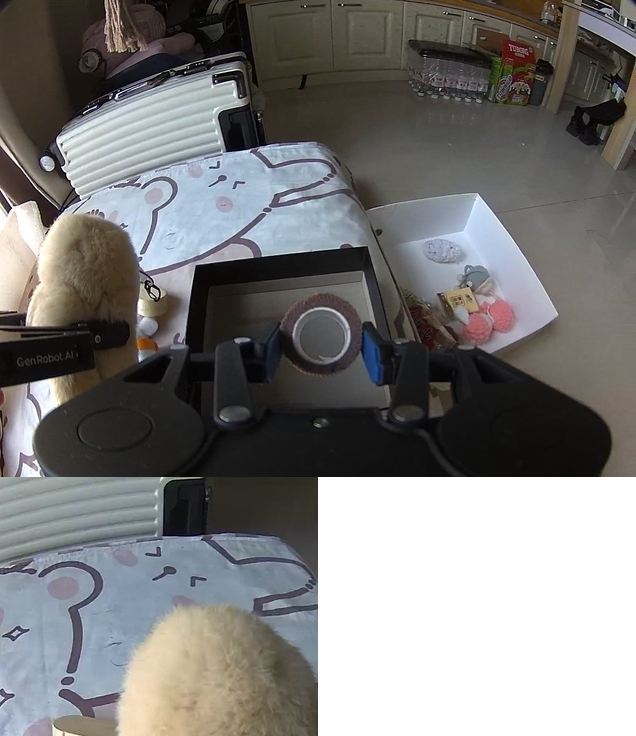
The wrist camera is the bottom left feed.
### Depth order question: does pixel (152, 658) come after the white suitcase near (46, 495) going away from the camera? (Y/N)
N

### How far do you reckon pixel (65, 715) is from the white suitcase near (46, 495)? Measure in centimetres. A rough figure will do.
32 cm

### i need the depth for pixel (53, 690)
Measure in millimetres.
376 mm

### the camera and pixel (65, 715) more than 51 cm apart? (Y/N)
N

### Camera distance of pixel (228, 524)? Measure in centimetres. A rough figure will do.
100 cm

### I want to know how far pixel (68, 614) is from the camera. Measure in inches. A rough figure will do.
18 in

